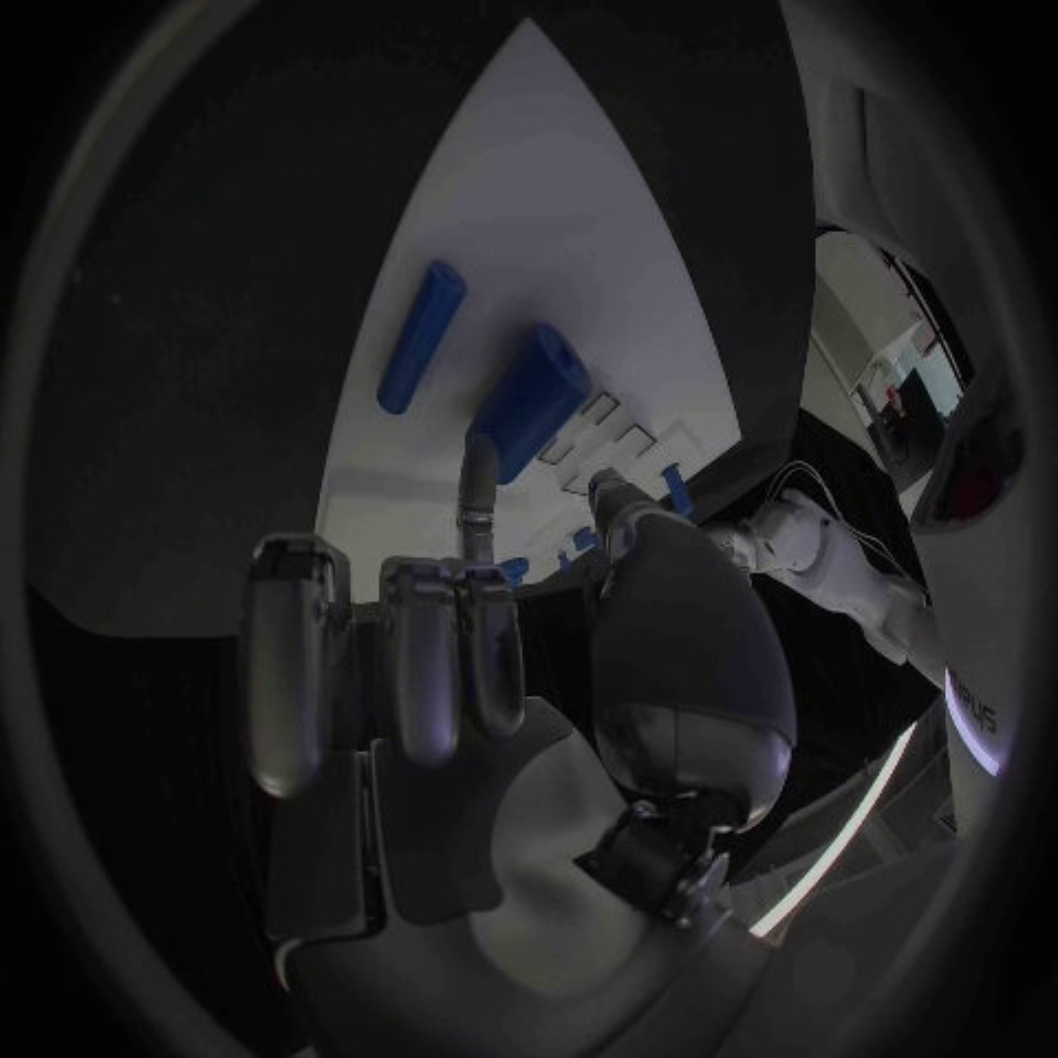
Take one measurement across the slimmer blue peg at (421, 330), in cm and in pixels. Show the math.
True span ≈ 5.0 cm
Endpoints: (384, 406), (453, 268)
Apparent span = √((453 - 384)² + (406 - 268)²) = 154 px
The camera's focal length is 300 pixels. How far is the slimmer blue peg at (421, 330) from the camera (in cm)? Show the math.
Depth = focal length · true span / apparent span = 300 · 5.0 / 154 = 9.7 cm
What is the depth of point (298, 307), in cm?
7.6
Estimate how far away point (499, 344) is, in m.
0.122
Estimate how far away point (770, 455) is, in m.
0.417
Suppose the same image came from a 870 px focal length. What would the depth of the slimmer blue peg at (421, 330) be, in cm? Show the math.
Depth = focal length · true span / apparent span = 870 · 5.0 / 154 = 28.2 cm
